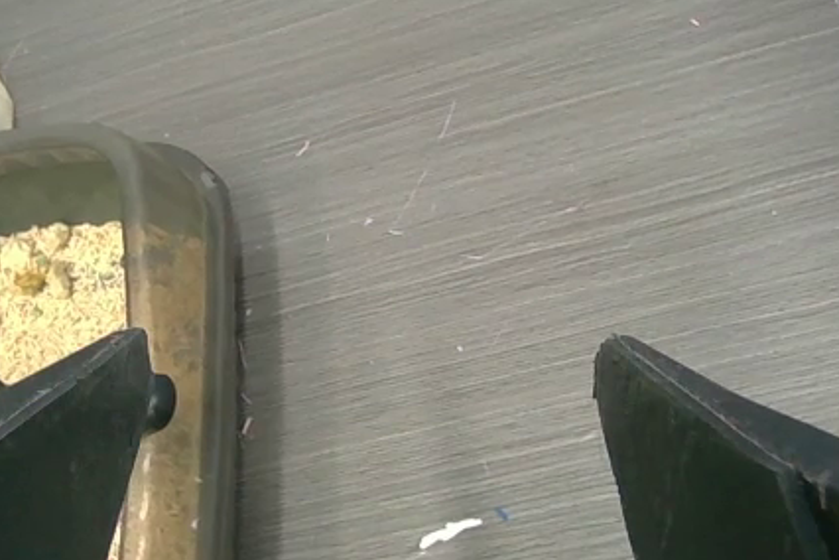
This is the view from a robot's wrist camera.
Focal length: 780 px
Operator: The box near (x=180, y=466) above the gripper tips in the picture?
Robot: No
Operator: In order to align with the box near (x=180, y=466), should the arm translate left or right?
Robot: Left
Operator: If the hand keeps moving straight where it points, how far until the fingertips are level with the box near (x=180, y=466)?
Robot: 0.058 meters
